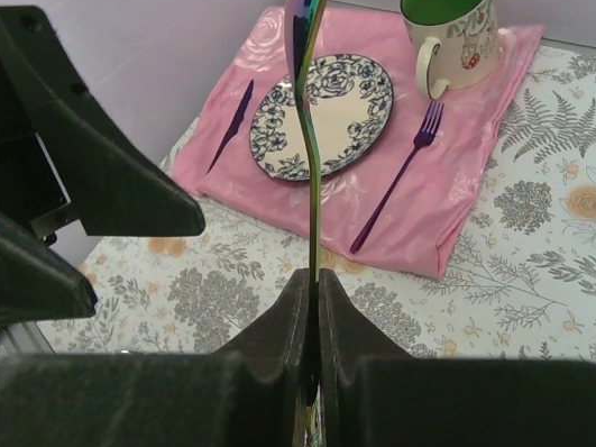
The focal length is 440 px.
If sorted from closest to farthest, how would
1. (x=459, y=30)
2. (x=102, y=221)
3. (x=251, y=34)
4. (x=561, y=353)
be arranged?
(x=102, y=221) → (x=561, y=353) → (x=459, y=30) → (x=251, y=34)

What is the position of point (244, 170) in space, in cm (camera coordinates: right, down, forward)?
(-7.7, -7.7, 63.8)

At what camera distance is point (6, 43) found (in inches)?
6.91

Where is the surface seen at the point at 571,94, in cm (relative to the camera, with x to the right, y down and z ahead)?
(31.2, -14.7, 48.3)

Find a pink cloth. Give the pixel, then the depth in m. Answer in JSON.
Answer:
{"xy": [454, 207], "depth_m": 0.476}

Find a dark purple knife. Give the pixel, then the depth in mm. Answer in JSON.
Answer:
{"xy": [235, 122], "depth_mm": 710}

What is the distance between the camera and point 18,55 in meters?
0.175

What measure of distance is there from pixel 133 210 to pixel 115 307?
20.93 inches

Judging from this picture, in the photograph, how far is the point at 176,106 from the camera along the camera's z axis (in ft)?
2.557

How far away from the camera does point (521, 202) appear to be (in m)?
0.457

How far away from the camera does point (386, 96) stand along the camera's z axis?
576 millimetres

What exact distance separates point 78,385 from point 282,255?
0.532m

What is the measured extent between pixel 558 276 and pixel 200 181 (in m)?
0.477

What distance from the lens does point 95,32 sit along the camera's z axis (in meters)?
0.647

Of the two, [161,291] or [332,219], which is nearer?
[332,219]

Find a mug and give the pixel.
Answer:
(448, 10)

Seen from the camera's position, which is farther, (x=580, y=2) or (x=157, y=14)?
(x=157, y=14)

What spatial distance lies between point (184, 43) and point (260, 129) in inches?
9.00

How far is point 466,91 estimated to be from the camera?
21.24 inches

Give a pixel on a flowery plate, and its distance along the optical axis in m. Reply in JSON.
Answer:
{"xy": [352, 106], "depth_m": 0.608}

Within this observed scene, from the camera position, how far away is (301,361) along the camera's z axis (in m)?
0.077

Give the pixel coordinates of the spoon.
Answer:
[308,117]

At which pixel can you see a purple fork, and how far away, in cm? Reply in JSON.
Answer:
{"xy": [397, 173], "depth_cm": 53.4}
